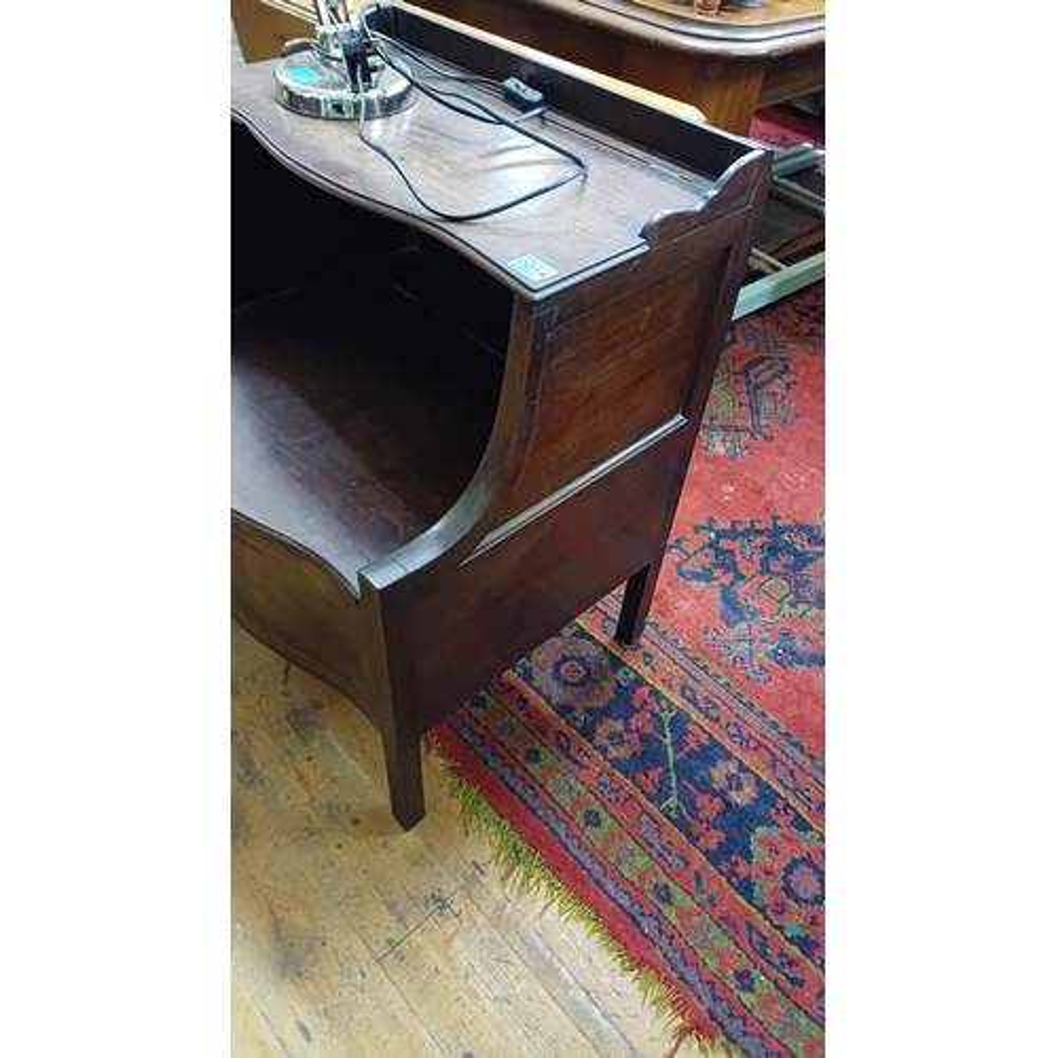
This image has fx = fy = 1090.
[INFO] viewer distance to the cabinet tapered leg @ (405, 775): 1.2 m
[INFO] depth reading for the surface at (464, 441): 1.2 m
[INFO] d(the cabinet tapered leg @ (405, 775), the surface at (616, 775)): 0.3 m
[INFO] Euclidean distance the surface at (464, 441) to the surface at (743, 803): 0.6 m
